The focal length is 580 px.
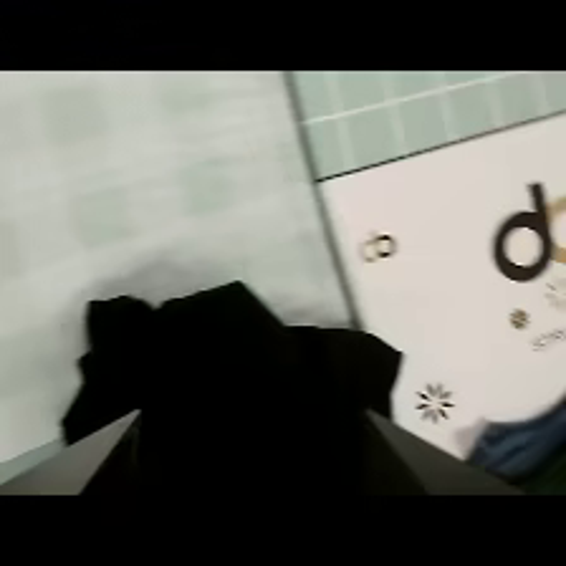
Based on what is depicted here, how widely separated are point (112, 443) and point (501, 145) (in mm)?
509

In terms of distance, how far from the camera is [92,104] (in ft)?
1.463

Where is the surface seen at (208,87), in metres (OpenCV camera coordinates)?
(-0.030, -0.186, 0.473)

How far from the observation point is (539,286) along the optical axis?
541 mm

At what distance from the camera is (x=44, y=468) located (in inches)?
5.70

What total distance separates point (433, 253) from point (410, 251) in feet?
0.074

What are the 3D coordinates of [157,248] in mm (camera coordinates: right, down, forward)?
(-69, -51, 452)

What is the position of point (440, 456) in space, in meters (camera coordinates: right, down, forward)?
(0.052, 0.038, 0.155)

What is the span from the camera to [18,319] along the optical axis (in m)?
0.425

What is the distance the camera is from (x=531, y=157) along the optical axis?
1.809 feet

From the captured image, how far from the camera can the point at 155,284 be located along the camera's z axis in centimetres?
45.0

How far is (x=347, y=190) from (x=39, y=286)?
0.265 m

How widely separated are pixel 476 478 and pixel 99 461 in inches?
3.74

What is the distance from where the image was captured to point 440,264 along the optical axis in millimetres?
516

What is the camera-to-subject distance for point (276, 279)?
18.71 inches

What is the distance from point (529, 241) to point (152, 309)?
356 millimetres

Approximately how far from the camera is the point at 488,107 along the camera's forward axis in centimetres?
54.4

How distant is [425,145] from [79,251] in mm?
318
